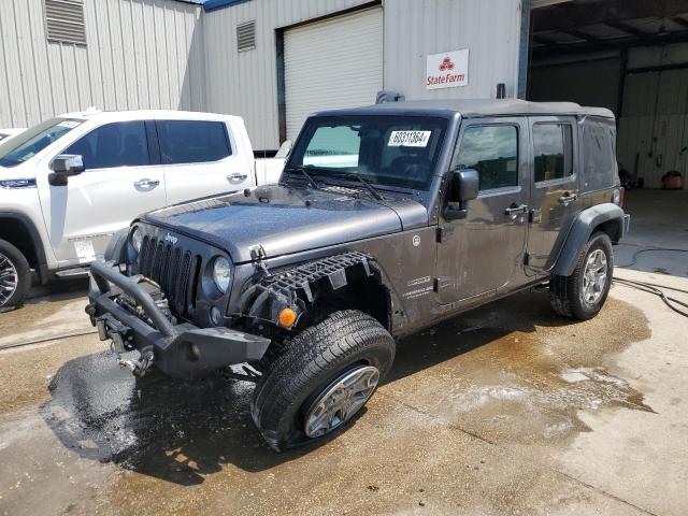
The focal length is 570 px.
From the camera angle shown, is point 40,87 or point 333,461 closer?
point 333,461

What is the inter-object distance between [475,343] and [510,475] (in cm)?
189

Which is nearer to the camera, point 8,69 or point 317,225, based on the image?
point 317,225

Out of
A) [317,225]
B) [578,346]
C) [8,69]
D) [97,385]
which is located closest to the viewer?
[317,225]

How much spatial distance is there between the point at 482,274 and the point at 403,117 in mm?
1219

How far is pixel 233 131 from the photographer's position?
6750mm

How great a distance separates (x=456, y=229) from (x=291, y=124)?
943cm

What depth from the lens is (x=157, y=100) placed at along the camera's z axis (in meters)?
12.6

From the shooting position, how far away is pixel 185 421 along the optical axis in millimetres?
3518

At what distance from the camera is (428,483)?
292 centimetres

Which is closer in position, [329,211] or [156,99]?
[329,211]

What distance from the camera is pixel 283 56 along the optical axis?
1223 cm

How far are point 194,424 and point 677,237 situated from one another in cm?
904

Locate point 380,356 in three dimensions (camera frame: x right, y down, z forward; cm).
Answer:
(20, 55, 322)

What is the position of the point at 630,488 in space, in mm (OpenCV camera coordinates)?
(1436, 1156, 2873)

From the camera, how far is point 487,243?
13.1 ft

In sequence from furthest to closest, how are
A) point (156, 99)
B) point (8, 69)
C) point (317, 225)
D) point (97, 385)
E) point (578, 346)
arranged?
point (156, 99), point (8, 69), point (578, 346), point (97, 385), point (317, 225)

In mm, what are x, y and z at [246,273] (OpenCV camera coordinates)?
(-483, 77, 2848)

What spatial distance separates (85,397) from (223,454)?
1.26m

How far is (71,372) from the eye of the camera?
166 inches

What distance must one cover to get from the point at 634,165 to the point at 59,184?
18.2 metres

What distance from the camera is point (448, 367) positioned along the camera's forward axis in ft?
14.1

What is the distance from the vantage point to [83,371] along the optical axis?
13.9 feet
